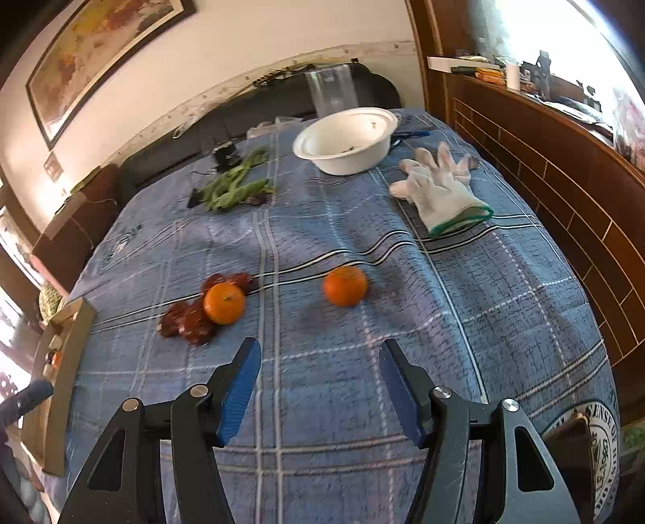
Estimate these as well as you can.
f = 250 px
Does the spot at pixel [246, 480] lie farther from the camera than the spot at pixel [207, 261]?
No
How far is the spot at pixel [161, 174] from where the picture was taken? Use millimeters. Answer in a sentence.
I'd estimate 1240mm.
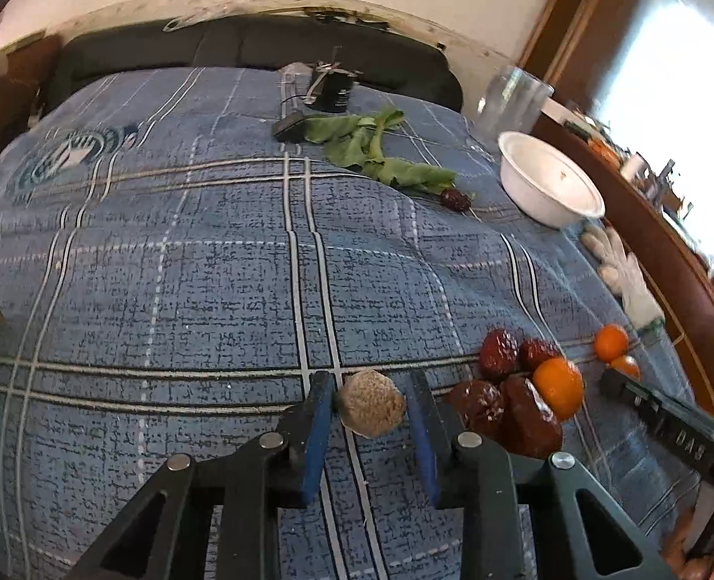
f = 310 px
Does the spot at pixel [193, 196] lie farther from the camera than the spot at pixel [542, 485]?
Yes
How far is the spot at pixel [180, 421] from where the picture was taken? Use millimeters. Answer in a sentence.
I'd estimate 100mm.
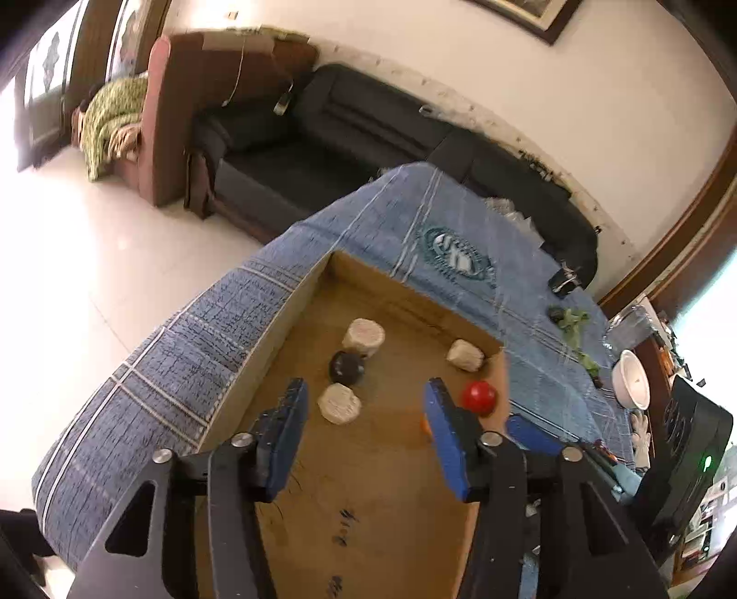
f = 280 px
Does the spot at pixel [511, 137] lie farther from the camera than the spot at pixel [413, 173]?
Yes
How far is the spot at pixel [505, 298] from where the picture was taken? Use millimeters. Answer in a sentence.
I'd estimate 407mm.
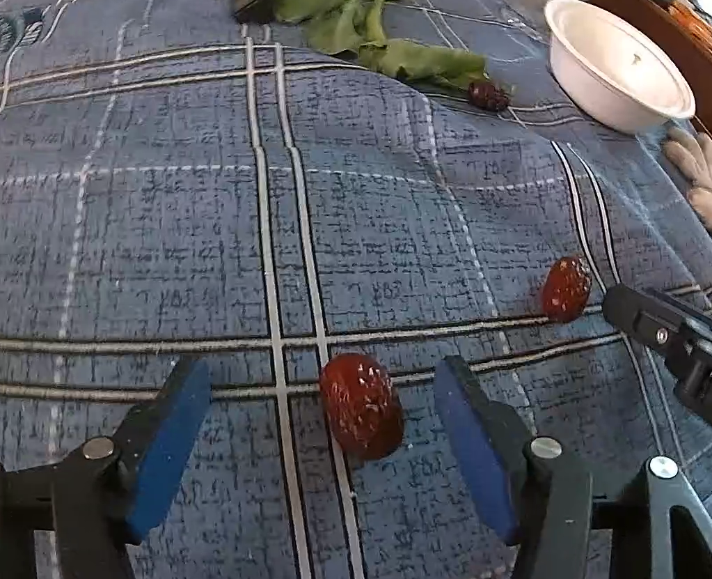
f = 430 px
Does the spot at pixel [173, 527] lie farther from the camera than the spot at pixel [540, 386]?
No
How far is the spot at pixel [479, 451] from where the picture was taken? Use millimeters. Answer in a sentence.
I'd estimate 89mm.
